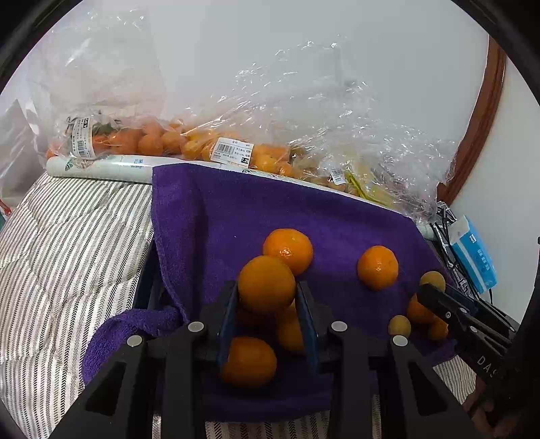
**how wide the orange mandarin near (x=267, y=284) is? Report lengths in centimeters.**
3.3

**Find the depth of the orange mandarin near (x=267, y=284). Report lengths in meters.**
0.107

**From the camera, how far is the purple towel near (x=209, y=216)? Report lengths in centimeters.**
19.5

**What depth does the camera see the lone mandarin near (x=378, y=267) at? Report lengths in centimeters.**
17.0

